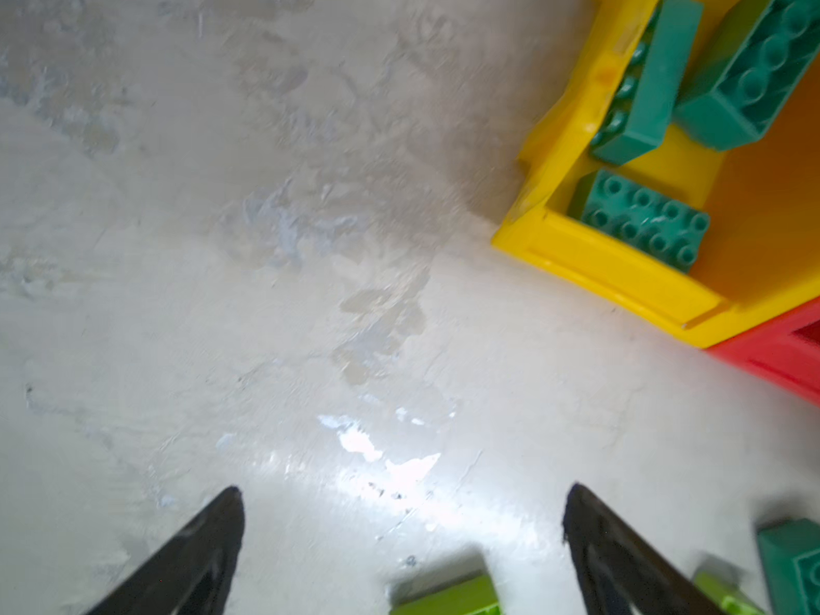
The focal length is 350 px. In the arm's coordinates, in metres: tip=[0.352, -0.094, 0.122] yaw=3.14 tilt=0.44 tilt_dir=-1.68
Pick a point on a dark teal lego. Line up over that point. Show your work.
Dark teal lego: at (622, 209)
Spot straight below the gripper: (391, 389)
Offset right in the picture ≈ 0.118 m
Offset up in the picture ≈ 0.092 m
Picture right, in the arm's axes = (cos(yaw), sin(yaw)) = (cos(3.14), sin(3.14)) = (-1.000, 0.002)
Picture up, in the arm's axes = (-sin(yaw), cos(yaw)) = (-0.002, -1.000)
Move = offset right × picture right + offset up × picture up = 0.118 × (-1.000, 0.002) + 0.092 × (-0.002, -1.000) = (-0.118, -0.092) m
New position = tip + move = (0.352, -0.094) + (-0.118, -0.092) = (0.234, -0.186) m
Distance to move = √((-0.118)² + (-0.092)²) = 0.150 m
Lined up before moving (within 0.02 m)? 0.150 ≥ 0.02, so no
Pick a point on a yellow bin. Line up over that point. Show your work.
Yellow bin: at (803, 196)
Spot straight below the gripper: (391, 389)
Offset right in the picture ≈ 0.175 m
Offset up in the picture ≈ 0.090 m
Picture right, in the arm's axes = (cos(yaw), sin(yaw)) = (cos(3.14), sin(3.14)) = (-1.000, 0.002)
Picture up, in the arm's axes = (-sin(yaw), cos(yaw)) = (-0.002, -1.000)
Move = offset right × picture right + offset up × picture up = 0.175 × (-1.000, 0.002) + 0.090 × (-0.002, -1.000) = (-0.175, -0.090) m
New position = tip + move = (0.352, -0.094) + (-0.175, -0.090) = (0.177, -0.184) m
Distance to move = √((-0.175)² + (-0.090)²) = 0.197 m
Lined up before moving (within 0.02 m)? 0.197 ≥ 0.02, so no
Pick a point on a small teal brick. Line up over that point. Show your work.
Small teal brick: at (640, 113)
Spot straight below the gripper: (391, 389)
Offset right in the picture ≈ 0.117 m
Offset up in the picture ≈ 0.131 m
Picture right, in the arm's axes = (cos(yaw), sin(yaw)) = (cos(3.14), sin(3.14)) = (-1.000, 0.002)
Picture up, in the arm's axes = (-sin(yaw), cos(yaw)) = (-0.002, -1.000)
Move = offset right × picture right + offset up × picture up = 0.117 × (-1.000, 0.002) + 0.131 × (-0.002, -1.000) = (-0.117, -0.131) m
New position = tip + move = (0.352, -0.094) + (-0.117, -0.131) = (0.235, -0.225) m
Distance to move = √((-0.117)² + (-0.131)²) = 0.176 m
Lined up before moving (within 0.02 m)? 0.176 ≥ 0.02, so no
